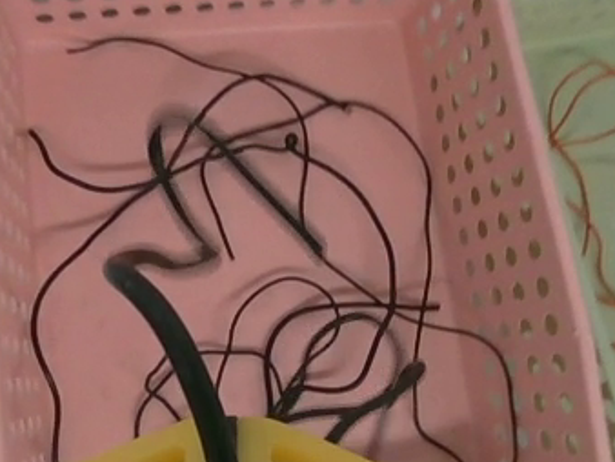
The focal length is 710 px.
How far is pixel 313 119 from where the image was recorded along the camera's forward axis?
348mm

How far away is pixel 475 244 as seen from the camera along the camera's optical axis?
33.0 cm

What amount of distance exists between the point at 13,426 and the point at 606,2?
0.330m

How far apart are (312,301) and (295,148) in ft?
0.241

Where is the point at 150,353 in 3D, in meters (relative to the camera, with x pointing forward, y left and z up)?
(0.307, 0.070, -0.054)

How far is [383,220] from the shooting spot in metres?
0.347

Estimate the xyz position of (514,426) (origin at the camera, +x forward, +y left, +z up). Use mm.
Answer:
(316, -88, -84)

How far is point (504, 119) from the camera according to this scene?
0.977ft

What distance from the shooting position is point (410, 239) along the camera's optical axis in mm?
347

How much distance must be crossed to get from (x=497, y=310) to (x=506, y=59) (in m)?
0.106

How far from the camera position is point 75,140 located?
1.043 ft

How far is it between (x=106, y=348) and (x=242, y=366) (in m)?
0.061

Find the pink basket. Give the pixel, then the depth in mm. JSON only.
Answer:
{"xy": [6, 188], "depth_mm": 258}

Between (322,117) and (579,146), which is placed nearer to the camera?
(322,117)

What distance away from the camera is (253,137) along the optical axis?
340 millimetres

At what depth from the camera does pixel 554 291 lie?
0.284m

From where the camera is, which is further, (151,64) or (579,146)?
(579,146)

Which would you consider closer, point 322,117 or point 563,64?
point 322,117

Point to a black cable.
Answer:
(162, 330)
